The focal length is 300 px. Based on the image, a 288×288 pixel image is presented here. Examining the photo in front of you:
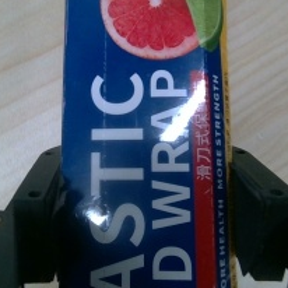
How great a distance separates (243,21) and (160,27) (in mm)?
87

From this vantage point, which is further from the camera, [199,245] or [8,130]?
[8,130]

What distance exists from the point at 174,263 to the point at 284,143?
0.342 feet

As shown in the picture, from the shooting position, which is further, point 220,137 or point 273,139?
point 273,139

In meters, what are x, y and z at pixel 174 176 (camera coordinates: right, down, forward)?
(0.008, 0.009, 0.082)

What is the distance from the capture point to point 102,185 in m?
0.081

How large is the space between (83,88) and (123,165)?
0.98 inches

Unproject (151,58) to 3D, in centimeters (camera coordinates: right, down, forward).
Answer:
(0.2, -2.5, 8.8)

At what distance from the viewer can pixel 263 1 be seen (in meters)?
0.162

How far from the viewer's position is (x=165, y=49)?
89 millimetres

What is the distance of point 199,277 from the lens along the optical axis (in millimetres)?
77

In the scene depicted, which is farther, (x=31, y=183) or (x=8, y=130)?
(x=8, y=130)

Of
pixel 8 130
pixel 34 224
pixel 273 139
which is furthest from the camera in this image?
pixel 273 139

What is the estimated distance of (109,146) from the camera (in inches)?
3.27

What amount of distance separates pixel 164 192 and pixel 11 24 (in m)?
0.109

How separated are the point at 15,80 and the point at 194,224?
10.2 cm

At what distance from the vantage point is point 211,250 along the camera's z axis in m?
0.079

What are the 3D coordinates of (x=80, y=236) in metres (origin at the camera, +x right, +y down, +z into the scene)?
(-0.017, 0.025, 0.078)

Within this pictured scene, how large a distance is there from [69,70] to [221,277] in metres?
0.069

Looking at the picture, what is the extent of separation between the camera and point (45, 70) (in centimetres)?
13.6

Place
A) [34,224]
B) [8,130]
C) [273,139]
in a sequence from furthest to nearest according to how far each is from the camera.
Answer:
1. [273,139]
2. [8,130]
3. [34,224]

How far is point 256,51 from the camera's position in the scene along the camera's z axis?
0.519 feet

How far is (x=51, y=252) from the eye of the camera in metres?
0.072
